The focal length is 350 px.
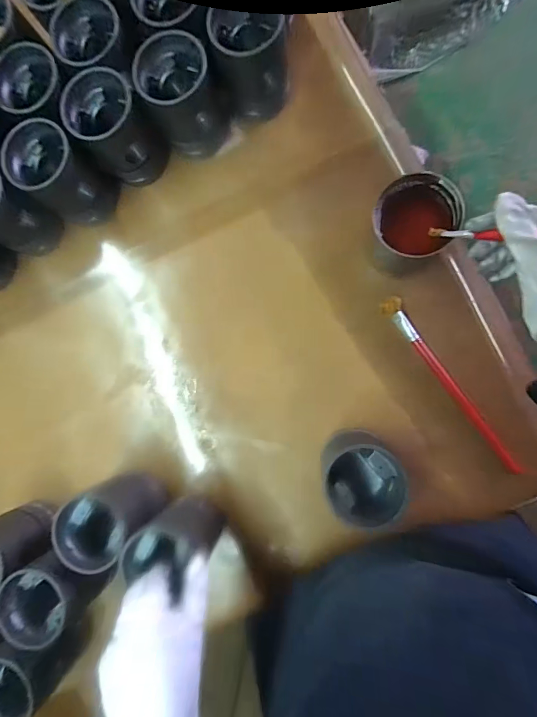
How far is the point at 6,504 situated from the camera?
546 mm

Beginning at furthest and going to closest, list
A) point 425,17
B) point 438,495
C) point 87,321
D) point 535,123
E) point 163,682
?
point 535,123, point 425,17, point 87,321, point 438,495, point 163,682

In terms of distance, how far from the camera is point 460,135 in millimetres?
1292

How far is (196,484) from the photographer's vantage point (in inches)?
19.26

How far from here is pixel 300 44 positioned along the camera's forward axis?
0.502m

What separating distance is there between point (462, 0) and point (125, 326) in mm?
1819

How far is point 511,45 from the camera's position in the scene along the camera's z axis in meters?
1.642

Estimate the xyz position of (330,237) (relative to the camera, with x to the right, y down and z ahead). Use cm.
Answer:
(8.5, -16.7, 48.3)

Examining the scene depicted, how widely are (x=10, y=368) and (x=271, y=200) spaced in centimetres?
47.8

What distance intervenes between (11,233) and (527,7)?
2.277 m

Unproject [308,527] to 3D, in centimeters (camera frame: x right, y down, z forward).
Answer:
(5.2, 22.2, 45.9)

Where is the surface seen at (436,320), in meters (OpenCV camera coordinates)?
(0.224, -0.051, 0.467)

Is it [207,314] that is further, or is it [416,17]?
[416,17]

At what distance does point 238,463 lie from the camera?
497mm

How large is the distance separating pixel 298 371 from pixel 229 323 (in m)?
0.119

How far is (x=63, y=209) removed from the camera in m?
0.523

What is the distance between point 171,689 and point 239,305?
407mm

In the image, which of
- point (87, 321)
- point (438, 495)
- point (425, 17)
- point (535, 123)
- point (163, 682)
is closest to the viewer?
point (163, 682)

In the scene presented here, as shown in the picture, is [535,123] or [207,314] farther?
[535,123]

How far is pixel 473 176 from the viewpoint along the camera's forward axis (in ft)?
4.282

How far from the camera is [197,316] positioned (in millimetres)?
504

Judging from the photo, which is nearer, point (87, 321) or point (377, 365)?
point (377, 365)

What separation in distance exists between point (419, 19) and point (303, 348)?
5.366ft
